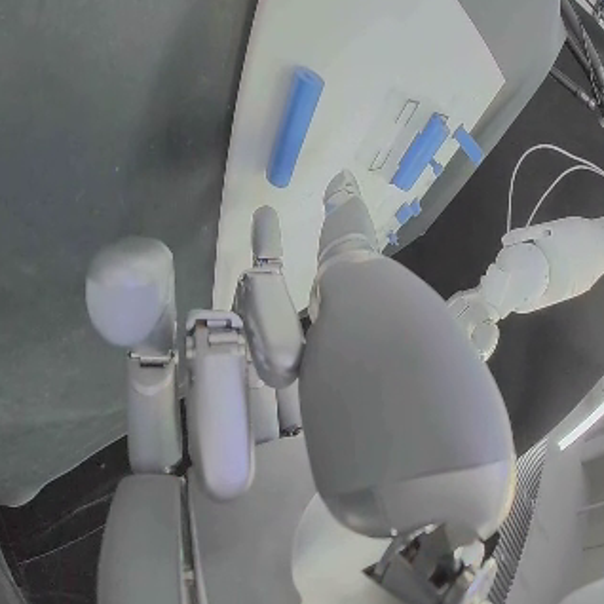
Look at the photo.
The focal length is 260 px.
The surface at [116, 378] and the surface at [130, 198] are 0.170 m apart.
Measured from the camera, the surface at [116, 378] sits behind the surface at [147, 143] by 0.117 m.
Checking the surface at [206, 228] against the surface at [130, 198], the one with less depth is the surface at [130, 198].
